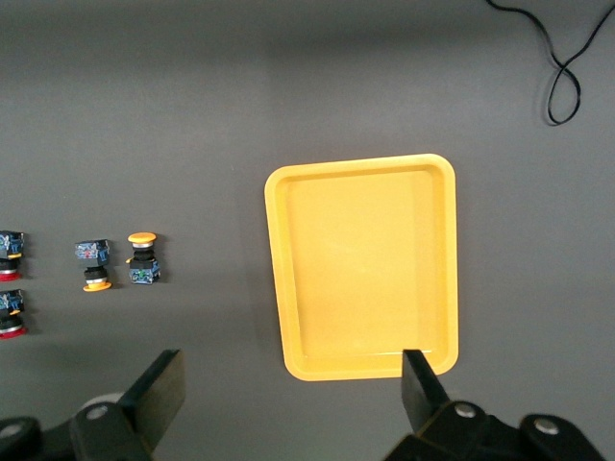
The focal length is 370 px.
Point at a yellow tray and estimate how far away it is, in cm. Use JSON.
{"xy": [365, 264], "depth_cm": 56.7}
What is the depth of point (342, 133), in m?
0.535
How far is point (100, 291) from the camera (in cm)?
61.5
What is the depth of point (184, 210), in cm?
57.7
